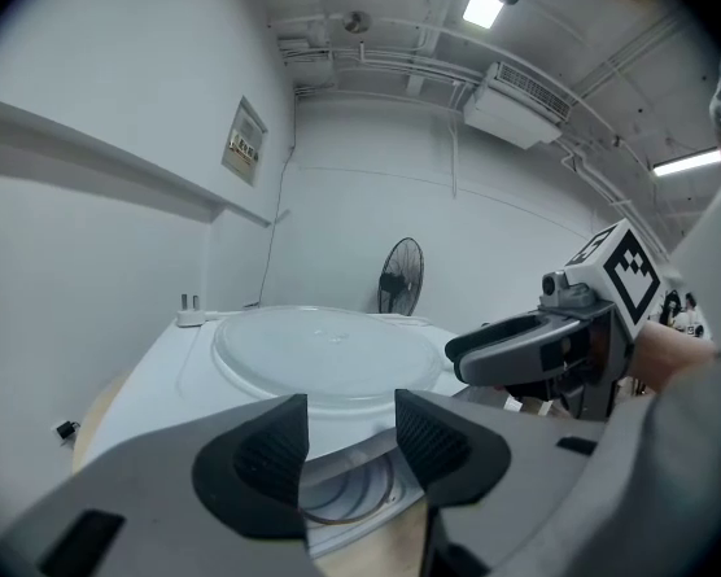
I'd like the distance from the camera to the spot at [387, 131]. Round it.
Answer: 6 ft
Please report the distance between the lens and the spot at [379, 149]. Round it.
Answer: 6 ft
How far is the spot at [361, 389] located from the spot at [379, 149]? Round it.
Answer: 7 ft
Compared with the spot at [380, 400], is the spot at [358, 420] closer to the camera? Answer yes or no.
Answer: yes
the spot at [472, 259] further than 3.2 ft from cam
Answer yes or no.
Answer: yes
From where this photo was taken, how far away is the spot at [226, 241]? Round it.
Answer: 4 ft
